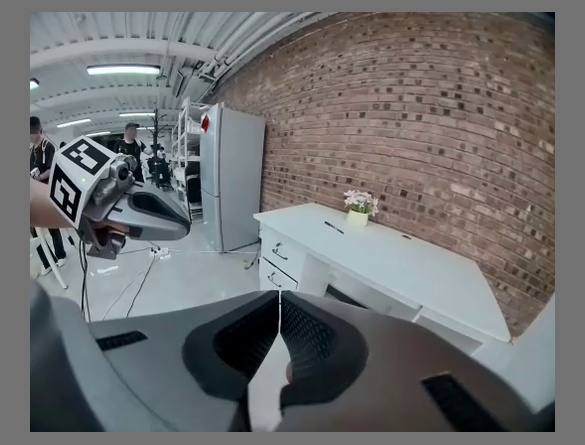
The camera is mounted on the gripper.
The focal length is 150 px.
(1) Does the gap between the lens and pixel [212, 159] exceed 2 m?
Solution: no
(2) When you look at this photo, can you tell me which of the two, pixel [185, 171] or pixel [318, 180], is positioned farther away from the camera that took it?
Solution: pixel [185, 171]
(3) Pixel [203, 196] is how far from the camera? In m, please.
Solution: 1.56 m
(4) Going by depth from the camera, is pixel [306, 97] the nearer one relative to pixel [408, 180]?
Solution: no
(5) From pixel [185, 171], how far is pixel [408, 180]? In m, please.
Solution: 2.71 m
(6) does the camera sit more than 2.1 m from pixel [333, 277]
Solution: no
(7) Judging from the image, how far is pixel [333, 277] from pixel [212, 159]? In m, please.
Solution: 1.52 m
